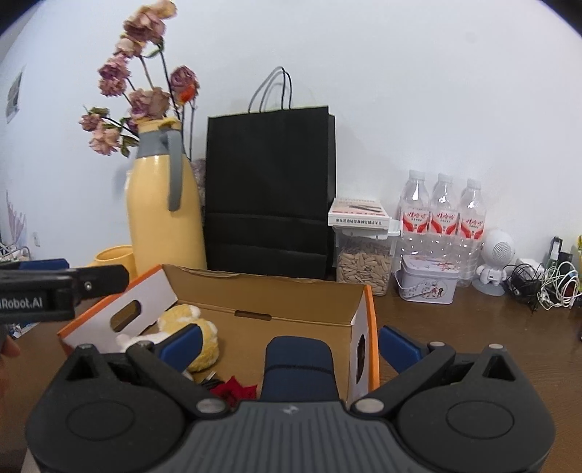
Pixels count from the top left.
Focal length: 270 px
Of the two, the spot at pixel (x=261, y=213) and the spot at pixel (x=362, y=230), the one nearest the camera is the spot at pixel (x=362, y=230).
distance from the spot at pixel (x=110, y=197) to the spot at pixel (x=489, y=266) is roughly 108.8 cm
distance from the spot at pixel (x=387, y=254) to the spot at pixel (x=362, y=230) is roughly 6.7 cm
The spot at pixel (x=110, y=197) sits 74.2 cm from the camera.
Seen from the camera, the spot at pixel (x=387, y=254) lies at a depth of 44.2 cm.
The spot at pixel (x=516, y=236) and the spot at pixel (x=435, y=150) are 27.8 cm apart.
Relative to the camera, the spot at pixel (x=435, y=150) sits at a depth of 46.3 cm.
